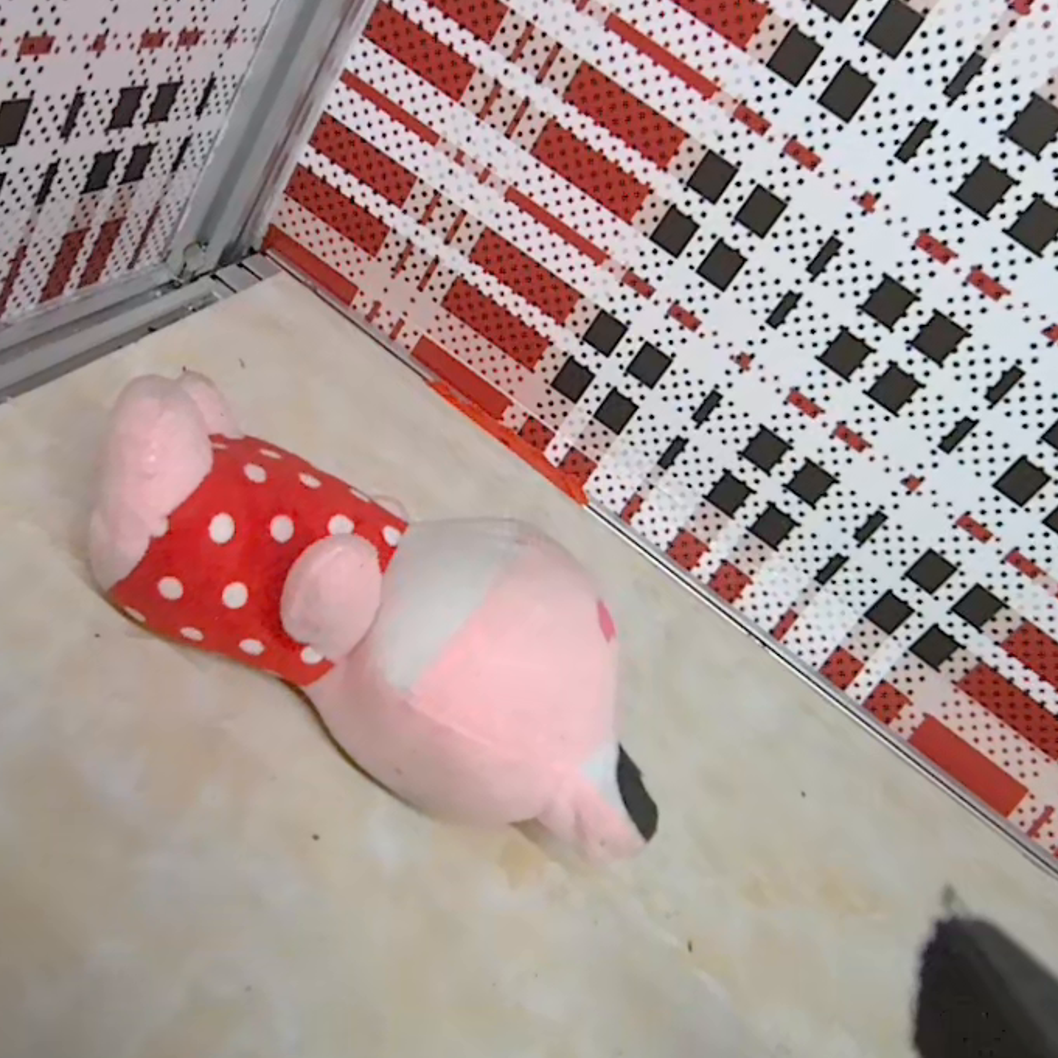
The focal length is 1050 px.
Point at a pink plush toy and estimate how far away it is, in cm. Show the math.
Location: (445, 626)
Edges: (97, 495), (615, 732)
Apparent span = sqrt((615 - 97)^2 + (732 - 495)^2) = 570 px
Physical span ≈ 17.2 cm
Depth = focal length * physical span / apparent span = 1050 * 17.2 / 570 = 31.7 cm
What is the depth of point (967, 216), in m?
0.525
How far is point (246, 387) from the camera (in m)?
0.491
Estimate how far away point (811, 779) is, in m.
0.494
